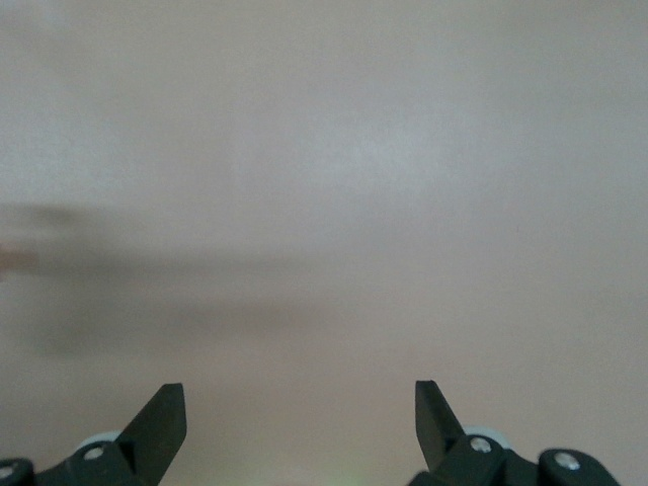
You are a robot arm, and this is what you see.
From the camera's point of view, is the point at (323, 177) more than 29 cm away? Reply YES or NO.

YES

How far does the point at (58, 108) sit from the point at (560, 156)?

80.5 cm

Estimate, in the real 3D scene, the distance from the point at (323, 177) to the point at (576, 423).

My estimate is 61.7 cm.

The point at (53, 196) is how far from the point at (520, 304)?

I'd say 79.1 cm.

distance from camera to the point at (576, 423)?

Looks like 68.3 cm.

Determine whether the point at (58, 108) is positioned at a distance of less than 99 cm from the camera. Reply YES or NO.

YES

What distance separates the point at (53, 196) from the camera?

I'd estimate 62.7 cm.

